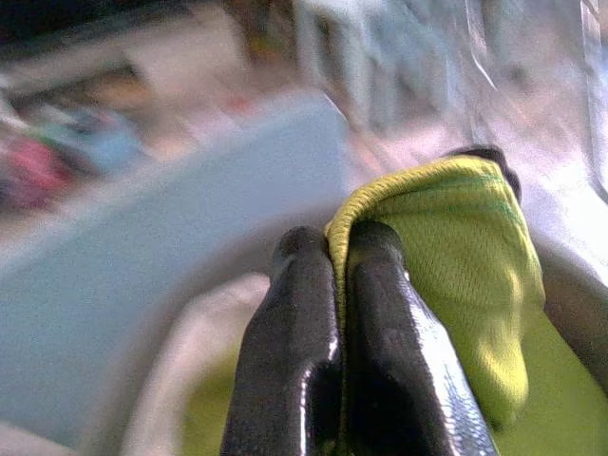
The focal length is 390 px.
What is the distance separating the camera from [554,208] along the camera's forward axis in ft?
3.384

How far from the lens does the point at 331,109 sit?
0.371 m

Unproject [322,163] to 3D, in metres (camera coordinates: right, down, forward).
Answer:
(0.013, -0.067, 0.390)

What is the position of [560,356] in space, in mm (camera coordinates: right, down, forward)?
(150, 75, 231)

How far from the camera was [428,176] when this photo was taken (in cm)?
9.2

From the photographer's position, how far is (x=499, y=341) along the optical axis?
113mm

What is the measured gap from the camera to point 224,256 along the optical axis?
0.297 meters

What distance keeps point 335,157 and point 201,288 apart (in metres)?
0.195

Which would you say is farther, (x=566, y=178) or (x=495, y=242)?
(x=566, y=178)

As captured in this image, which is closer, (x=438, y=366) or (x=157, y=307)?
(x=438, y=366)

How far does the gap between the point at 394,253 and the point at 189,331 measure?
23.1cm

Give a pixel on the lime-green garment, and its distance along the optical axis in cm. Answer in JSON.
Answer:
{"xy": [465, 256], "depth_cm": 10.3}

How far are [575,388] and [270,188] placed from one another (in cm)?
26.4

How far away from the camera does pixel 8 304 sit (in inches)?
9.86

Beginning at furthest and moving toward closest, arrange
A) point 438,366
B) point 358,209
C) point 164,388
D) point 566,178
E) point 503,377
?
point 566,178, point 164,388, point 503,377, point 358,209, point 438,366

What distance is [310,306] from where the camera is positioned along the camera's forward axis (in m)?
0.063

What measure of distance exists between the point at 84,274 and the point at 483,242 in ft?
0.886

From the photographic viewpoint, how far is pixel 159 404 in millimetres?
239
